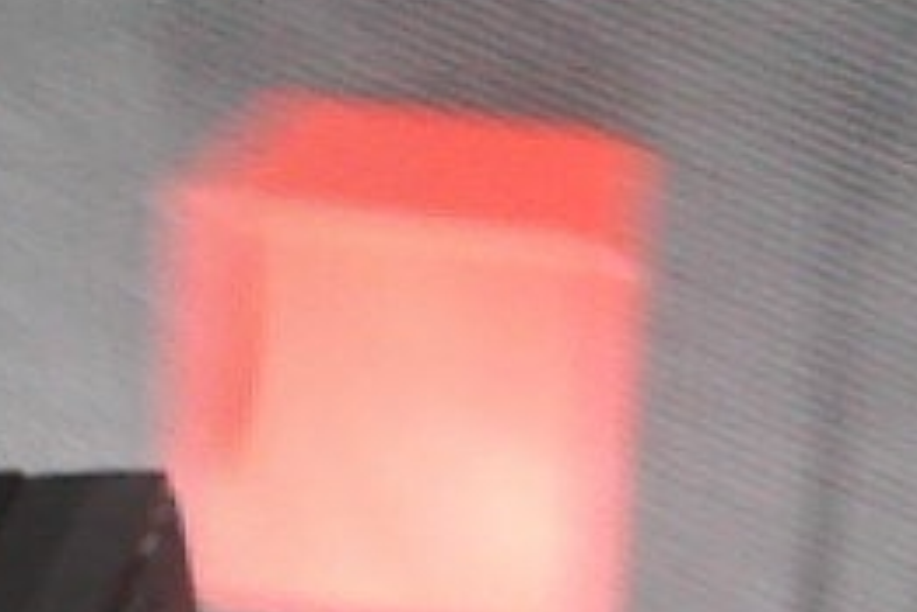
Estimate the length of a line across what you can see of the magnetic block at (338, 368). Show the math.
Actual size ≈ 4.4 cm
Edge pixels: (170, 357), (634, 388)
Size in the image = sqrt((634 - 170)^2 + (388 - 357)^2) = 465 px
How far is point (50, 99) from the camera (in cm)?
16.4
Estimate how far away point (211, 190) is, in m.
0.167
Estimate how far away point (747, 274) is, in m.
0.164
